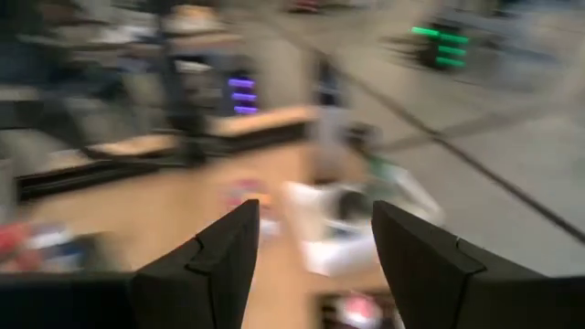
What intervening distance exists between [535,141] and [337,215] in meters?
2.418

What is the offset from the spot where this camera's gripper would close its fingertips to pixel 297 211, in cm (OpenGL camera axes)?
(0.0, -6.8, -42.1)

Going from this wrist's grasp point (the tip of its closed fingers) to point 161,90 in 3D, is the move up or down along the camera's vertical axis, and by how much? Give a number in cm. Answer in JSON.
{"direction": "up", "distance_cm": 16.2}

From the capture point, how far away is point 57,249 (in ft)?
1.396

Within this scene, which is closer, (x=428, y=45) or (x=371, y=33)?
(x=428, y=45)

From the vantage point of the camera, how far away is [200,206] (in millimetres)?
587

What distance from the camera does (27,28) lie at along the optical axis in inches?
11.41

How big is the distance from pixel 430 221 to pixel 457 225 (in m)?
1.357

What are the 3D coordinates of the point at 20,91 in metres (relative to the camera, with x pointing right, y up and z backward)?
(-0.277, 0.073, -0.302)

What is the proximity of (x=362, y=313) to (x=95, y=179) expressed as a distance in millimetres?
634

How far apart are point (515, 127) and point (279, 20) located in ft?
12.436

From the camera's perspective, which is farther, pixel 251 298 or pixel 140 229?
pixel 140 229

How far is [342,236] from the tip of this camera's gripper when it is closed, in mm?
334

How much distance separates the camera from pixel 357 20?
5083mm

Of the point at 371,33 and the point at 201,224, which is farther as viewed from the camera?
the point at 371,33

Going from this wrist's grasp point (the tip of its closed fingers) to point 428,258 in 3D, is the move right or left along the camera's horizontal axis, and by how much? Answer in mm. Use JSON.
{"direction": "right", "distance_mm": 22}

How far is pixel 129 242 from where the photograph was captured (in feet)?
1.714

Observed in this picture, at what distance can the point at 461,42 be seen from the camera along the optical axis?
3.208m

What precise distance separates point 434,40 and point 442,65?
29.2cm

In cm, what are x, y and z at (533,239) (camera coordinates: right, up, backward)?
(120.1, -38.2, -146.1)

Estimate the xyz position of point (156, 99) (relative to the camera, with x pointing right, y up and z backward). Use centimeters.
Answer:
(-26.9, 12.8, -59.1)

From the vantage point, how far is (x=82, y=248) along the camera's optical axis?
412 mm

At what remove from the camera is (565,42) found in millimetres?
2995

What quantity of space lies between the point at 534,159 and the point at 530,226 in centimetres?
67.5

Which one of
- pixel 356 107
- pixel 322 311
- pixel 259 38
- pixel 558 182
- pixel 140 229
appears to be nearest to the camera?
pixel 322 311

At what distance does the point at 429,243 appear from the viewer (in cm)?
7.2

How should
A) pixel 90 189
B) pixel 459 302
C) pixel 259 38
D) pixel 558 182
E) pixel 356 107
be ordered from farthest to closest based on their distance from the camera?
pixel 259 38, pixel 356 107, pixel 558 182, pixel 90 189, pixel 459 302
